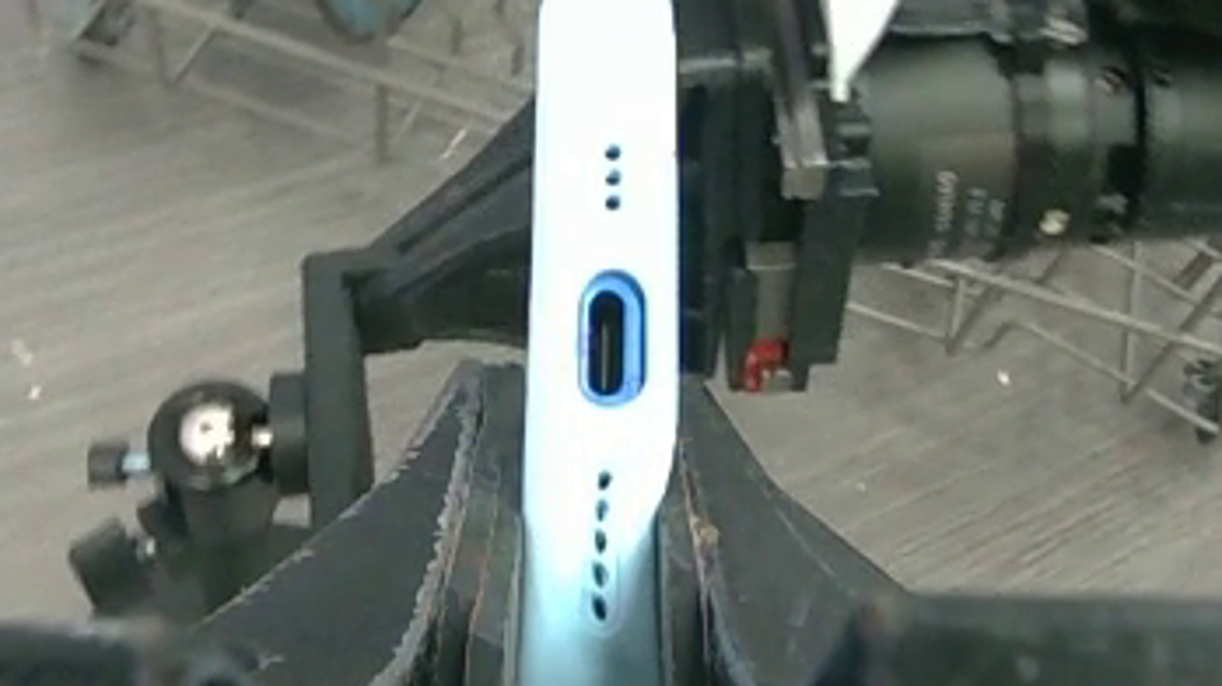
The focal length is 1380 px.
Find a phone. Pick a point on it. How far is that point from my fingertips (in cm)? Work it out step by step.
Where the fingertips would meet: at (581, 390), depth ≈ 14.9 cm
Phone: at (603, 425), depth ≈ 10.7 cm
Forward = object depth − fingertip depth = 10.7 − 14.9 = -4.2 cm
Right of the fingertips ≈ 0.3 cm
Down from the fingertips ≈ -0.2 cm
Total distance = √(forward² + right² + down²) = √((-4.2)² + 0.3² + (-0.2)²) = 4.2 cm
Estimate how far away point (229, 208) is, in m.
0.536
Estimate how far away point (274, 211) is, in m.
0.537
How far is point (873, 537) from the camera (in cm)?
49.1
